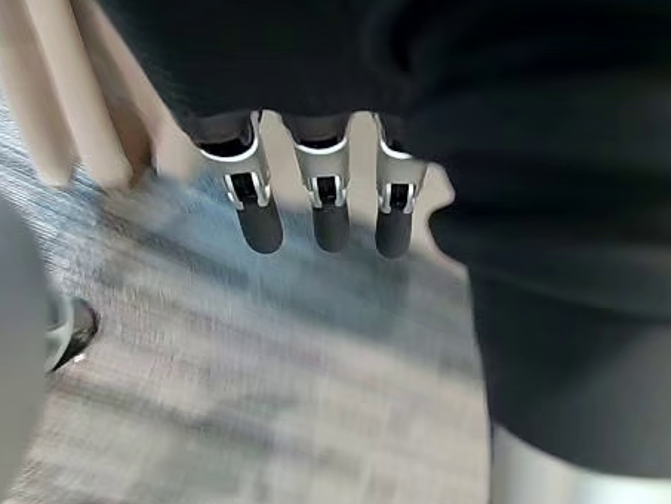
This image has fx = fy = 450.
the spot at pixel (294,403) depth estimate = 57.4 centimetres
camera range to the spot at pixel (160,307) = 55.8 centimetres
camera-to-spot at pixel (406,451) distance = 60.2 centimetres
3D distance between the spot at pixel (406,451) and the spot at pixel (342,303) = 22.7 centimetres
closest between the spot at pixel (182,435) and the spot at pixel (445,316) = The spot at pixel (182,435)
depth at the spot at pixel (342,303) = 61.2 centimetres
